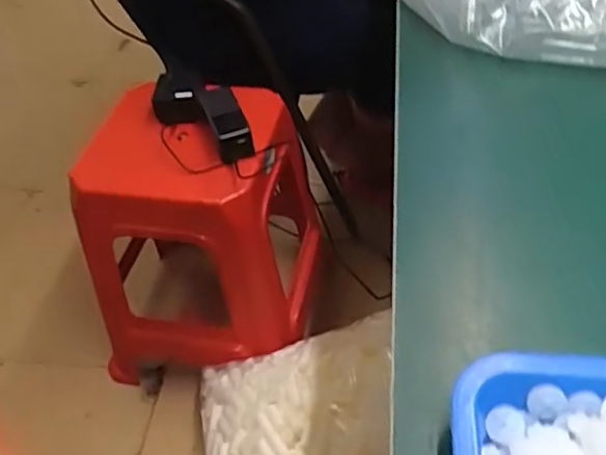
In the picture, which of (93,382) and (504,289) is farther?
(93,382)

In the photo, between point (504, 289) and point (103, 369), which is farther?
point (103, 369)

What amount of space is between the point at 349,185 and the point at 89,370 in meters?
0.802

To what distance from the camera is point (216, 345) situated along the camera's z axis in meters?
1.120

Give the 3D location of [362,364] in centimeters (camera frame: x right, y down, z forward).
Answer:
(9.0, 20.5, 96.2)

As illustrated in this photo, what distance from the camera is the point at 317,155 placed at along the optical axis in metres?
1.662

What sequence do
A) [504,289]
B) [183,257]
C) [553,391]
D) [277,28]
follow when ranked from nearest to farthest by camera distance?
[553,391]
[504,289]
[277,28]
[183,257]

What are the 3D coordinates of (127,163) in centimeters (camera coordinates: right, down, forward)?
(-27.4, -9.9, 99.8)

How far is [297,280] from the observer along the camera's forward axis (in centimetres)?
130.1

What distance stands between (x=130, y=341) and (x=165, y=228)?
0.928 feet

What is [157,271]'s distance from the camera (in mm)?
1560

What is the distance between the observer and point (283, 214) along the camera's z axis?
1435mm

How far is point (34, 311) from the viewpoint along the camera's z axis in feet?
6.454

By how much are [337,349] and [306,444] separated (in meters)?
0.151

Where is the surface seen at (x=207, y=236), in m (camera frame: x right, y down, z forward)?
(-0.147, 0.014, 0.982)

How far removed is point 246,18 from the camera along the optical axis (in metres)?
1.212

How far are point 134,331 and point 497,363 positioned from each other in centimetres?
87.6

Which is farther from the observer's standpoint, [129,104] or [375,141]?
[375,141]

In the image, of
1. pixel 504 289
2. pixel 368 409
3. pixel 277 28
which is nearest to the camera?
pixel 504 289

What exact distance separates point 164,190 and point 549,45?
0.575m

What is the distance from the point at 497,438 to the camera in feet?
1.162

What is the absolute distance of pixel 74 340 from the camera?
1963 millimetres

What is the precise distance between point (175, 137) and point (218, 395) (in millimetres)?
425
